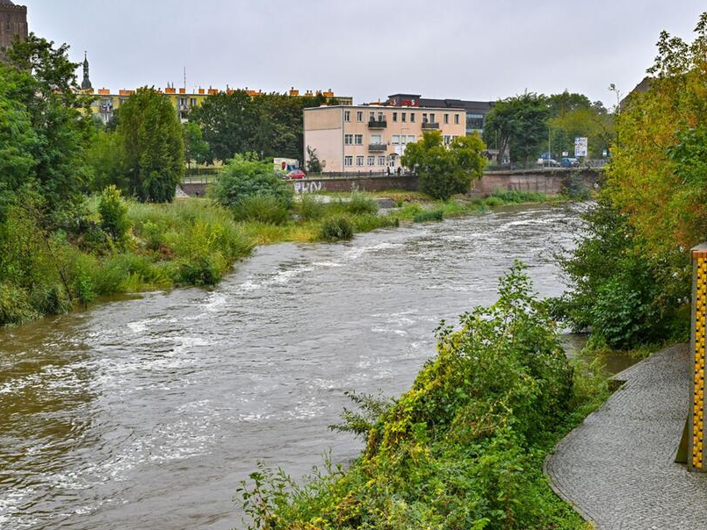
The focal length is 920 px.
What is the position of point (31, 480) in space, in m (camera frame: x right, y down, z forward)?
(-4.39, 2.94, 12.45)

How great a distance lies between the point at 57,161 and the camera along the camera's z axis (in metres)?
30.7

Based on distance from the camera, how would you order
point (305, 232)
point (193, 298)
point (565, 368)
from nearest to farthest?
point (565, 368) < point (193, 298) < point (305, 232)

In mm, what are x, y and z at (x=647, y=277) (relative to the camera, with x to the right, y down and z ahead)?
(5786, 251, 18396)

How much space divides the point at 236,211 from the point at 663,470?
42125mm

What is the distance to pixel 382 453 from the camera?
945cm

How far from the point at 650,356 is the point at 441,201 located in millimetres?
55940

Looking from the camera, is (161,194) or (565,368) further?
(161,194)

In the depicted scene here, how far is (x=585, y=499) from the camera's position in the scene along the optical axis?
9126mm

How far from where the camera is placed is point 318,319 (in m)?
24.4

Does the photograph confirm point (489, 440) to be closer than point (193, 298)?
Yes

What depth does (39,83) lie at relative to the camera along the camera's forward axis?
101 ft

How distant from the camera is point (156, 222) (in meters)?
39.2

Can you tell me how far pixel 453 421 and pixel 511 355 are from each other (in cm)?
167

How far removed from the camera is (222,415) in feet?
50.9

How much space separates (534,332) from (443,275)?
20503 mm

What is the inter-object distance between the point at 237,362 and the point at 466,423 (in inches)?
405

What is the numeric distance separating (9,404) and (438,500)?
1083cm

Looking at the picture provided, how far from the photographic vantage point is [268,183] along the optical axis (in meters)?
52.9

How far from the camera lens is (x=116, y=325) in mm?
23797

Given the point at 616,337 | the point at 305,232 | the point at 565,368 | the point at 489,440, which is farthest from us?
the point at 305,232

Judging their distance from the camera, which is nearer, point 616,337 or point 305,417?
point 305,417

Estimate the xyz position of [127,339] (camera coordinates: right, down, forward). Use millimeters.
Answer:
(-5398, 1775, 21960)
